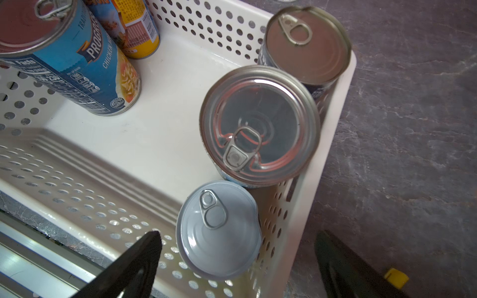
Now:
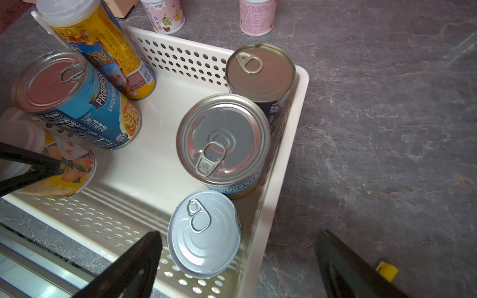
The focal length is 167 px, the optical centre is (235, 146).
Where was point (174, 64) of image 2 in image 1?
[186, 20]
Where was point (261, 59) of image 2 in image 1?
[310, 27]
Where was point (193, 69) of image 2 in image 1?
[209, 30]
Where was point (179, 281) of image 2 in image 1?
[189, 282]
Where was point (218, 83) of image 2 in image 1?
[238, 52]
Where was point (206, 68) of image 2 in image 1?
[226, 31]
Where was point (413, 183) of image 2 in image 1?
[432, 192]
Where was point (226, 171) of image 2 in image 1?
[260, 167]
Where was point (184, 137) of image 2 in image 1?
[211, 116]
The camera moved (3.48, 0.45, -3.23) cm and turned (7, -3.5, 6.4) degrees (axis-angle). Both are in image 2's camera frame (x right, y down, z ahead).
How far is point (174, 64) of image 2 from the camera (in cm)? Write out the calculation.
Match in image 1: (186, 20)
Lens distortion: small, but non-square pixels can throw off triangulation
Depth: about 28.9 cm
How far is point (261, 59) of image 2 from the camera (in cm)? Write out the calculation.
Match in image 1: (310, 27)
Lens distortion: small, but non-square pixels can throw off triangulation
Depth: about 18.5 cm
